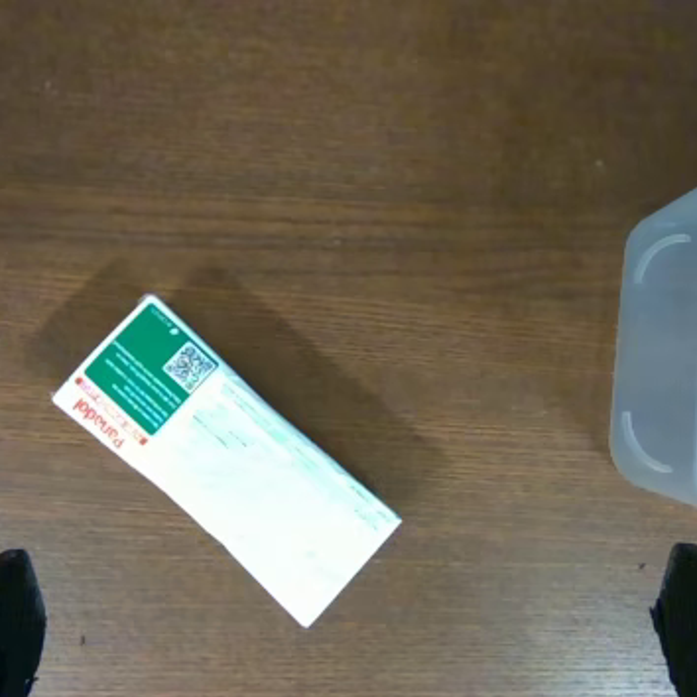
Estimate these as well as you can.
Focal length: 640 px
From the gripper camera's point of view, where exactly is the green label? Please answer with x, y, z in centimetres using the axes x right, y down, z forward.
(-7.2, 0.4, 22.2)

